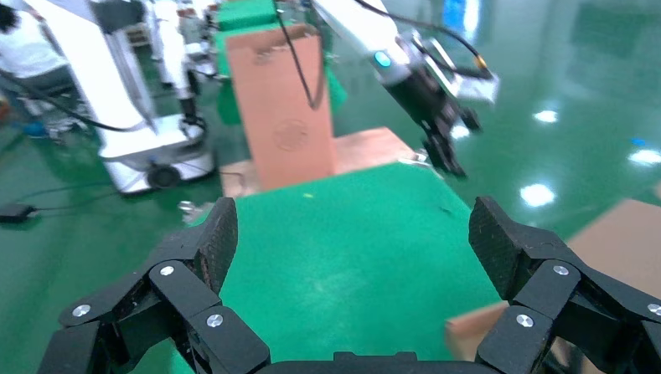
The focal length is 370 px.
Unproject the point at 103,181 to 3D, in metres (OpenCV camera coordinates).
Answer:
(-1.507, -0.033, 2.418)

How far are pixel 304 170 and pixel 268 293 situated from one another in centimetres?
121.9

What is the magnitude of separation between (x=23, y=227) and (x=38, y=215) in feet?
0.342

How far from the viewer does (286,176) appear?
5.946ft

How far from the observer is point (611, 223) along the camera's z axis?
0.492 m

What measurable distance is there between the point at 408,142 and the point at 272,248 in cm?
155.4

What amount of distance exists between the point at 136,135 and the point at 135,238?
1.989ft

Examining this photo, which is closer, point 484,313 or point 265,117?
point 484,313

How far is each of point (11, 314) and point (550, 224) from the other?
92.55 inches

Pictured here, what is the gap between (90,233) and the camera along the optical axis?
199.5cm

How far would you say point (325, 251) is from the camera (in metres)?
0.703

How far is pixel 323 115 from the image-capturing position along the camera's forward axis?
1.674 m

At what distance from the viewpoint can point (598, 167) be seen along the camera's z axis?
1801mm

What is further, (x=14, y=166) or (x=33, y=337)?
(x=14, y=166)

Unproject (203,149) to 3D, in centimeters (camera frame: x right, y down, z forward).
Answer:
(-74.6, -22.2, 216.0)

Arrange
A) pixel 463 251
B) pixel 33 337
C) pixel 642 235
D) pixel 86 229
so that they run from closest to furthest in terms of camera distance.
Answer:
pixel 642 235
pixel 463 251
pixel 33 337
pixel 86 229

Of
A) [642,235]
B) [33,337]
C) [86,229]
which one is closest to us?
[642,235]

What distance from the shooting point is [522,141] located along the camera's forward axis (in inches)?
80.26

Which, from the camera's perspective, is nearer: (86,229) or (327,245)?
(327,245)

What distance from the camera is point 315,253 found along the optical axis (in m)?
0.699

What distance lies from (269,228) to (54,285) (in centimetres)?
154.8

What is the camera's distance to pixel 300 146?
1.733m

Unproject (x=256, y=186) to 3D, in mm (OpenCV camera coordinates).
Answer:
(-403, -4, 2001)
